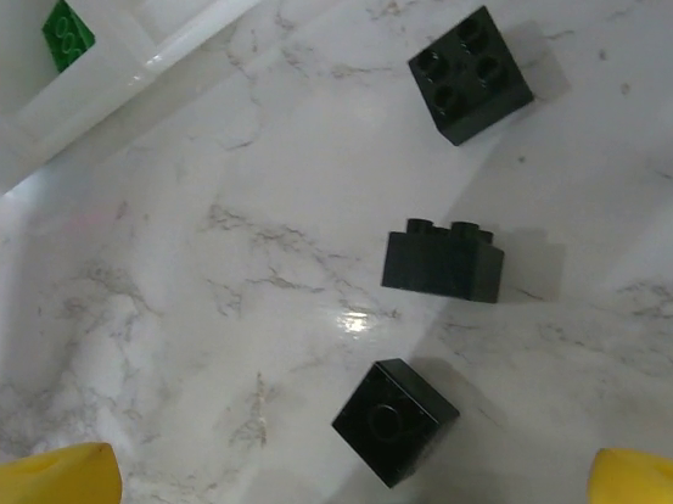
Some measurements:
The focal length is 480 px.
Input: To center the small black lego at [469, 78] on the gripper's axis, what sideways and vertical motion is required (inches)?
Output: right 1.5 inches, up 2.7 inches
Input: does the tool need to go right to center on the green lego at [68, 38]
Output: no
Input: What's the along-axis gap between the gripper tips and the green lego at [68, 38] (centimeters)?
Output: ~26.6 centimeters
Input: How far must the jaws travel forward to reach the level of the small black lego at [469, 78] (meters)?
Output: ~0.106 meters
